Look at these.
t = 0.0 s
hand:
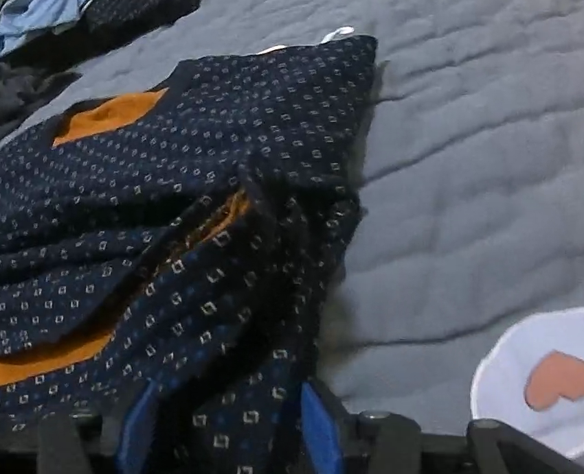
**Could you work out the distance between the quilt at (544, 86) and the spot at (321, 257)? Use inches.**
7.8 inches

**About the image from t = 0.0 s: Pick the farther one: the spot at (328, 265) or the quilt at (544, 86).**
the quilt at (544, 86)

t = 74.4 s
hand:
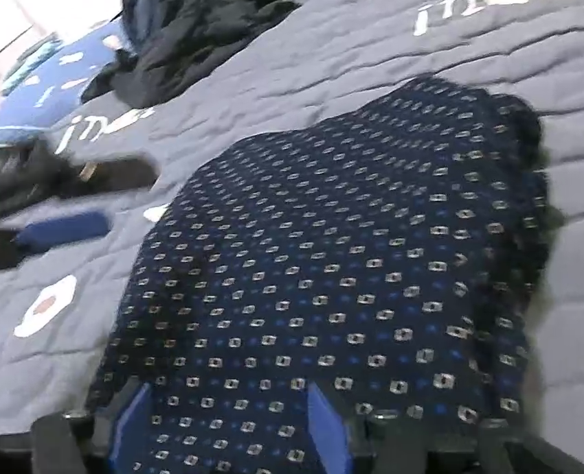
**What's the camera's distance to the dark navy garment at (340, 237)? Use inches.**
8.9 inches

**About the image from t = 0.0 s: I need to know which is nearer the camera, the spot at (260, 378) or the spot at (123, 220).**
the spot at (260, 378)

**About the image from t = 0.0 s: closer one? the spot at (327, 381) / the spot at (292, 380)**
the spot at (292, 380)

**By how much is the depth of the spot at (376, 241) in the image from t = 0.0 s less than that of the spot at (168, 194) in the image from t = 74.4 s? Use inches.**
8.4 inches

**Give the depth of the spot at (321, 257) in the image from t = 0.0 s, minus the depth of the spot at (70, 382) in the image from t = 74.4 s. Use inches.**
-3.6 inches

